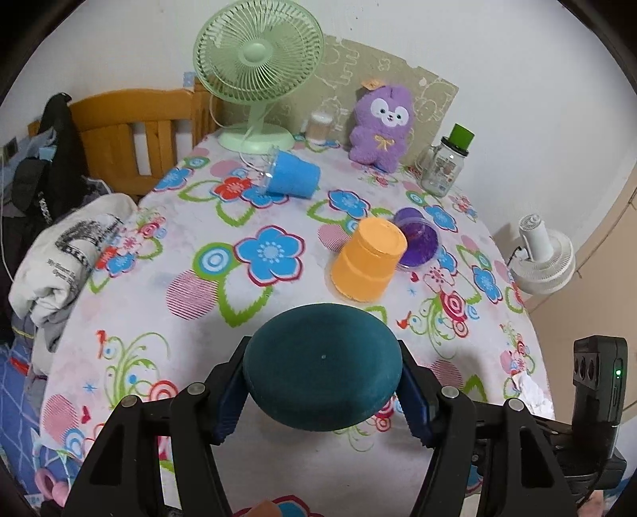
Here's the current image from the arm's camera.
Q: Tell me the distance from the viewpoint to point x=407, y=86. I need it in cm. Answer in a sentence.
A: The depth is 44cm.
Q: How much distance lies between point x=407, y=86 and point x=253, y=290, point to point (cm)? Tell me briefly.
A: ~59cm
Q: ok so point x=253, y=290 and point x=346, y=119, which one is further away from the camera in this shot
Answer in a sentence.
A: Point x=346, y=119 lies farther out.
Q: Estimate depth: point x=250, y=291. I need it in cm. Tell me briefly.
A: Approximately 25cm.
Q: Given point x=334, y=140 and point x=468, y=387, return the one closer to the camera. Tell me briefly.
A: Point x=468, y=387.
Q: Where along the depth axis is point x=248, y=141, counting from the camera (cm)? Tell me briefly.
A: 43cm.
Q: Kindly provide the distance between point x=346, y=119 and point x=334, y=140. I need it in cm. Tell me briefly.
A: 7cm or so.
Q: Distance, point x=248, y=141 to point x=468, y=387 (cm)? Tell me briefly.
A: About 56cm.
